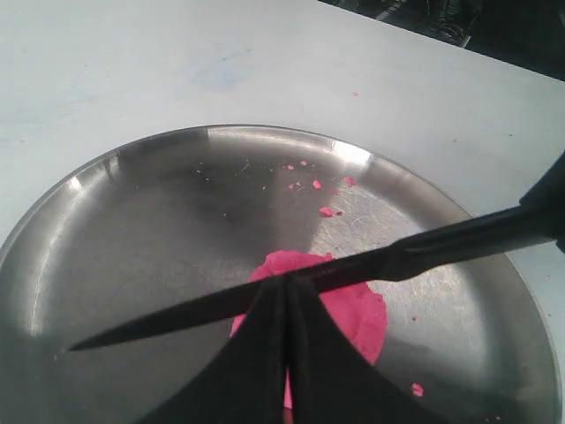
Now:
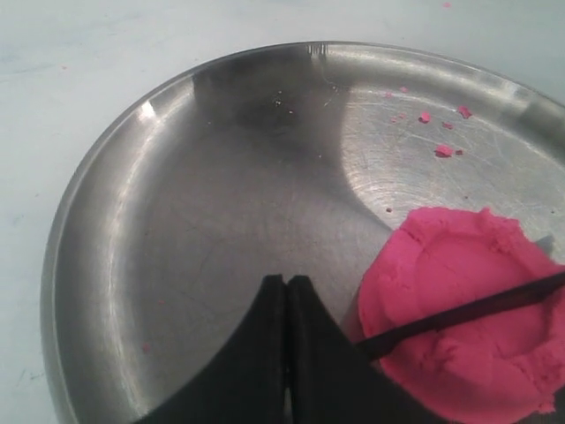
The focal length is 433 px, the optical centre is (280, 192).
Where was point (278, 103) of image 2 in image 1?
[198, 172]
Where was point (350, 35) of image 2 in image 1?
[270, 118]
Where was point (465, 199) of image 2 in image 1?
[336, 249]
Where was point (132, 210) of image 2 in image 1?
[60, 255]
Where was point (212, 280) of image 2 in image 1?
[117, 309]
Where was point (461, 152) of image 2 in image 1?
[340, 213]
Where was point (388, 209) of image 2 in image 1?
hidden
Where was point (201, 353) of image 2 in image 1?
[99, 363]
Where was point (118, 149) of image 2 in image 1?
[55, 207]
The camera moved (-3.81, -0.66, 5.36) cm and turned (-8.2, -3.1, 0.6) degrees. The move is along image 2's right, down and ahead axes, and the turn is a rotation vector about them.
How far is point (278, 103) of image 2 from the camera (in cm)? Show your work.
Same point in image 1: (198, 172)
Lens distortion: small
Corrected for the turn = (198, 172) rotated by (8.2, 3.1, -0.6) degrees = (220, 110)
Parallax in x = 220 − 278 = -58 px
Pixels from centre = 220 − 280 = -60 px
Depth = (focal length × move right − pixels from centre × move ahead) ÷ parallax = (433 × (-3.81) − (-60) × 5.36) ÷ (-58) = (-1649.73 − (-321.6)) ÷ (-58) = -1328.13 ÷ (-58) = 22.9 cm
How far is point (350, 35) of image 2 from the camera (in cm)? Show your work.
Same point in image 1: (270, 118)
Lens distortion: small
Corrected for the turn = (270, 118) rotated by (8.2, 3.1, -0.6) degrees = (292, 52)
Parallax in x = 292 − 350 = -58 px
Pixels from centre = 292 − 280 = 12 px
Depth = (focal length × move right − pixels from centre × move ahead) ÷ parallax = (433 × (-3.81) − 12 × 5.36) ÷ (-58) = (-1649.73 − 64.32) ÷ (-58) = -1714.05 ÷ (-58) = 29.6 cm
